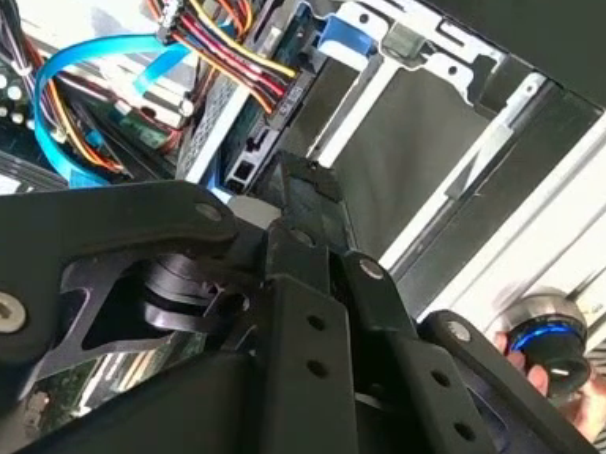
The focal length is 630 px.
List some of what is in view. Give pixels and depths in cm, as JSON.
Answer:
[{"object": "blue carrier", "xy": [294, 29], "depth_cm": 21.6}]

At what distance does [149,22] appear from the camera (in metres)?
0.350

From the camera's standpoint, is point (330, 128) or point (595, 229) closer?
point (330, 128)

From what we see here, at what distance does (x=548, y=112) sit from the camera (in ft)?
0.686

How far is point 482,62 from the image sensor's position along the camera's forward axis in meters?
0.208

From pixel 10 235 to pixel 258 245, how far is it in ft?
0.165

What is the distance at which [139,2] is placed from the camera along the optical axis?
343 millimetres

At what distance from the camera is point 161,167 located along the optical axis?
1.044ft

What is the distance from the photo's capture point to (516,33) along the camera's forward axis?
0.192m

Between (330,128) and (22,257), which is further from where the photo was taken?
(330,128)

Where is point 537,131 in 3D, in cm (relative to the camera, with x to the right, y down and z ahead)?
(7.7, -3.1, 21.2)

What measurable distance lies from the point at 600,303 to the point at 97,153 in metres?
0.395

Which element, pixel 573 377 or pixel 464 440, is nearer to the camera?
pixel 464 440

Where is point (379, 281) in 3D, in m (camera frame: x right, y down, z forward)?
(0.015, 0.011, 0.126)

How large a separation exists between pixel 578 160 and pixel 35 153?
13.55 inches

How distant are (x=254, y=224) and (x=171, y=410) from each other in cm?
5.8

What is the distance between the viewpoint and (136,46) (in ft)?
0.796

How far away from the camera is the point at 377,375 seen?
104mm
